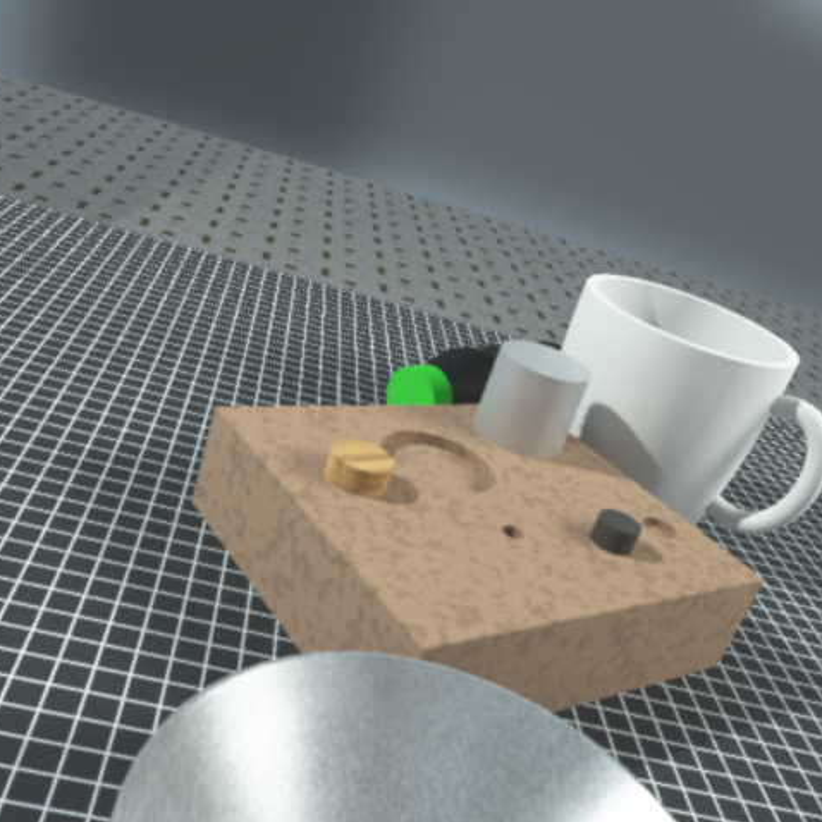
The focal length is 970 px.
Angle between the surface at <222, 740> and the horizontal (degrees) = 48
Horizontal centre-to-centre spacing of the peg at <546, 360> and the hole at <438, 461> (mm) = 57
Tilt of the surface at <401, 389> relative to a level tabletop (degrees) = 90
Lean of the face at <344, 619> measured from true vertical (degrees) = 0
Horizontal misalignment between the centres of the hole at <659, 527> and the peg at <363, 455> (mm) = 121
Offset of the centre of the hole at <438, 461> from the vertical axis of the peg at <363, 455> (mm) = 44
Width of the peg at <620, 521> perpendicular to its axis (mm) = 15
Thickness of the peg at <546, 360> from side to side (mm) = 38
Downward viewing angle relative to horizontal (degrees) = 23
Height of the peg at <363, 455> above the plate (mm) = 10
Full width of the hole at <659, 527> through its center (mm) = 14
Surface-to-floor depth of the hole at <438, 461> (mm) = 5
